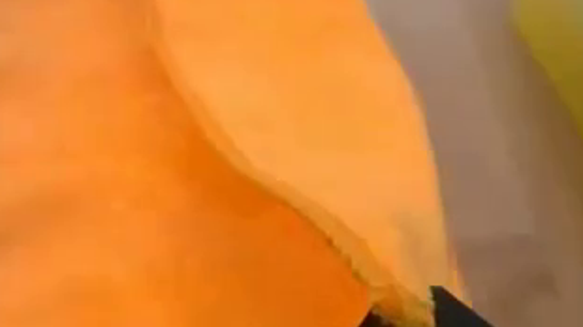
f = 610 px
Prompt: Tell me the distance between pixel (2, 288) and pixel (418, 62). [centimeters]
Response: Looks like 19.7 centimeters.

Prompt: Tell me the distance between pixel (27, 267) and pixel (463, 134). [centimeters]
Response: Looks like 17.7 centimeters.

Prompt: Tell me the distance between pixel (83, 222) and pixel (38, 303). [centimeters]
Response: Looks like 3.2 centimeters.

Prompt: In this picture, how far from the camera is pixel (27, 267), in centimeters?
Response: Its depth is about 21.2 centimeters.

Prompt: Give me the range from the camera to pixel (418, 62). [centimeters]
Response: 29.1 centimeters from the camera.

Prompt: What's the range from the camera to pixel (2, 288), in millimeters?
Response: The camera is 208 millimeters from pixel (2, 288).

